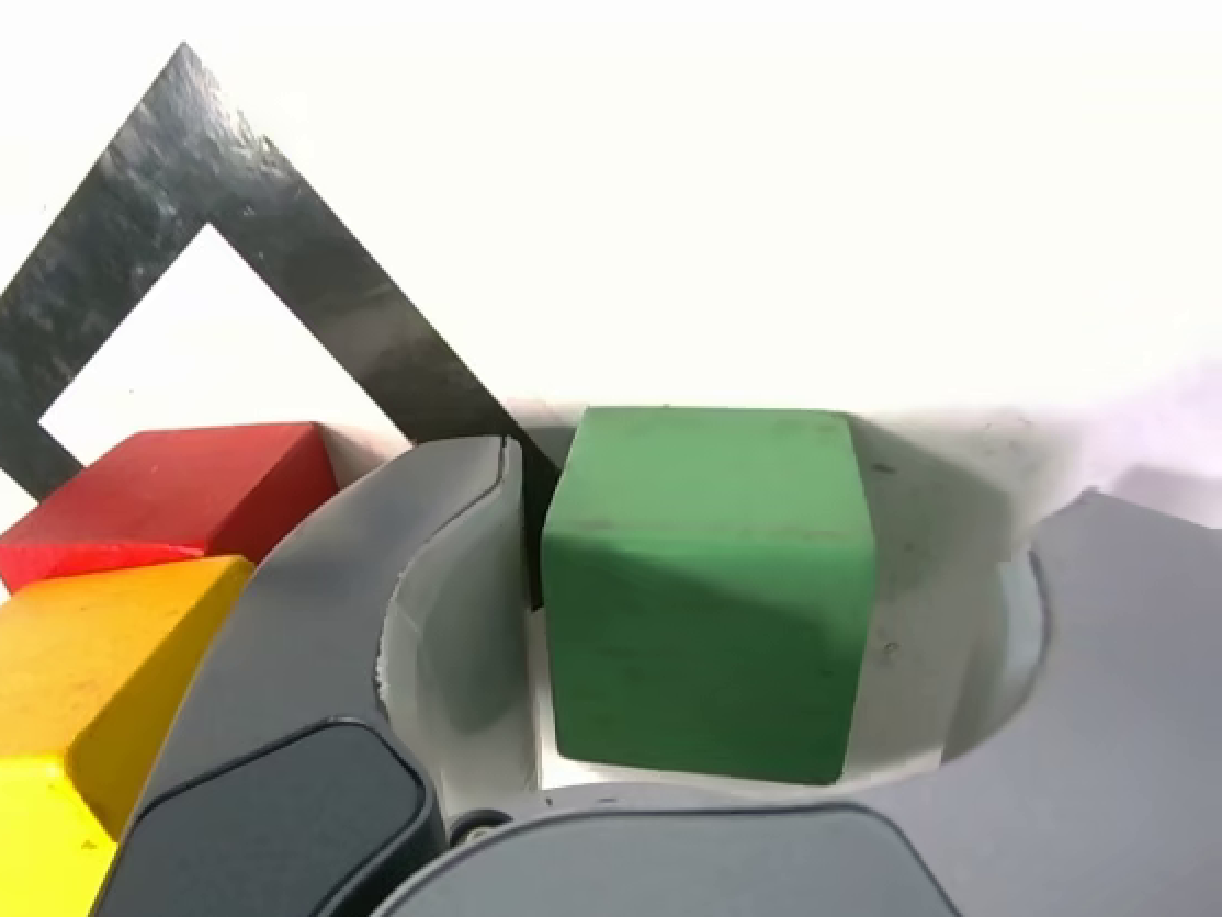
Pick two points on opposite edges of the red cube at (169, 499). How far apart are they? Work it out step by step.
Physical size: about 5.1 cm
Edge pixels: (18, 520), (333, 478)
Size in the image = sqrt((333 - 18)^2 + (520 - 478)^2) = 318 px
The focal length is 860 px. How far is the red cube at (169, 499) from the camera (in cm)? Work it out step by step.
Depth = focal length * physical size / size in the image = 860 * 5.1 / 318 = 13.8 cm
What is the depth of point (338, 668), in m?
0.080
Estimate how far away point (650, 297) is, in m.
0.126
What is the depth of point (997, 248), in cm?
11.2
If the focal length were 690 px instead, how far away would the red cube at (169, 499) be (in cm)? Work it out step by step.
Depth = focal length * physical size / size in the image = 690 * 5.1 / 318 = 11.1 cm
